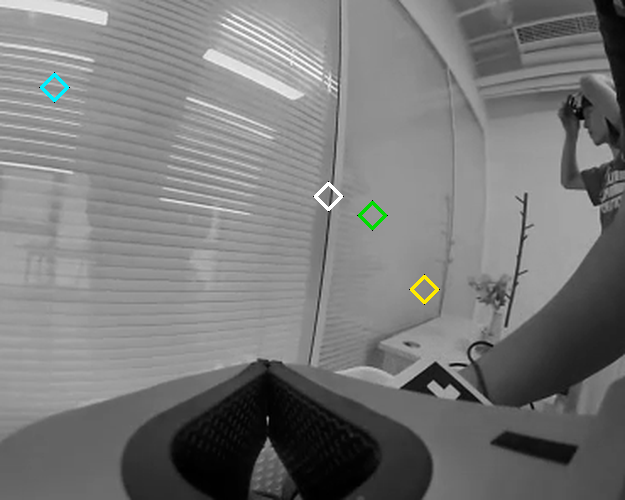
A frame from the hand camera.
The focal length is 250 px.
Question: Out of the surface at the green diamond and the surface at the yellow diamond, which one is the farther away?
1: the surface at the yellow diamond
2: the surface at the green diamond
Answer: 1

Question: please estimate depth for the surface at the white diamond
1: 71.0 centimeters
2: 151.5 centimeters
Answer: 1

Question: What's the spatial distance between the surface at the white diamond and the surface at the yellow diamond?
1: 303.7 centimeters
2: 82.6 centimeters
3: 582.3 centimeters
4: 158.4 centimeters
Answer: 2

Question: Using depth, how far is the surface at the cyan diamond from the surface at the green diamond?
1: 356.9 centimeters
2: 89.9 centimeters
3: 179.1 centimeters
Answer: 2

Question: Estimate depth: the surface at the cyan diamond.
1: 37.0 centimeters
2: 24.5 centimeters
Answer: 2

